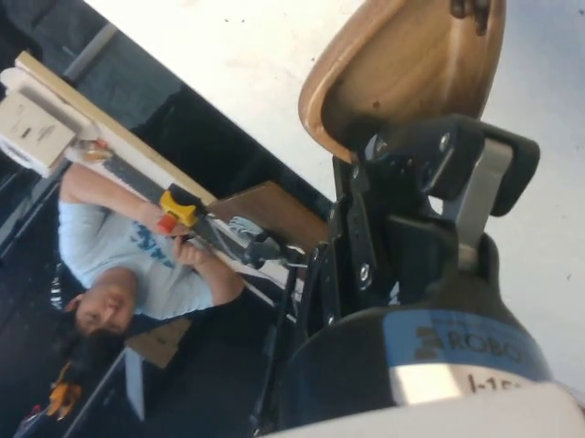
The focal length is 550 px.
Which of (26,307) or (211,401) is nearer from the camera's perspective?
(211,401)

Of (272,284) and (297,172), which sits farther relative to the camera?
(272,284)

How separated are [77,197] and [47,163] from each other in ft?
1.62

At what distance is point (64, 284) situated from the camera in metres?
1.95

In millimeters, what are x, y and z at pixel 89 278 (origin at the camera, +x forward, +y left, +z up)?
(1769, 650, -159)

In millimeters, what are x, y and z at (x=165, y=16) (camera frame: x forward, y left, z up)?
(535, 123, 203)

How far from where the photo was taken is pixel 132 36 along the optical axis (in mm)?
606

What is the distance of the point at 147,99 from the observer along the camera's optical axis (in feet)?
9.31

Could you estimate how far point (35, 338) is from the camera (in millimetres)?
4144

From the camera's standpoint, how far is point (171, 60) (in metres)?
0.61

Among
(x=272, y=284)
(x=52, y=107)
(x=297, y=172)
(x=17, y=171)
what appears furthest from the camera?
(x=17, y=171)

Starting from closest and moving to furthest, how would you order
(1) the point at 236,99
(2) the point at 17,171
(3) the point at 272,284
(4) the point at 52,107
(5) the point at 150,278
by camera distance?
(1) the point at 236,99 < (4) the point at 52,107 < (3) the point at 272,284 < (5) the point at 150,278 < (2) the point at 17,171

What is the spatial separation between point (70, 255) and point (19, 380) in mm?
2924

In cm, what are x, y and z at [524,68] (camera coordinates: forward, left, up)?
(34.8, -14.3, 9.9)

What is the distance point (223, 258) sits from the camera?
5.694 ft

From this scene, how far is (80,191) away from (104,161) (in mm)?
303

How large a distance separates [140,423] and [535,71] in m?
3.49

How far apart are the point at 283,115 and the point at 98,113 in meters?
0.73

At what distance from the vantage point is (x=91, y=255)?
172.8 cm

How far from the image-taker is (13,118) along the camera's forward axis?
1095 millimetres

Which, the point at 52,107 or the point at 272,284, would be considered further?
the point at 272,284

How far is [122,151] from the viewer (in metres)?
1.27

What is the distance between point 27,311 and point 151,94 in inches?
87.05
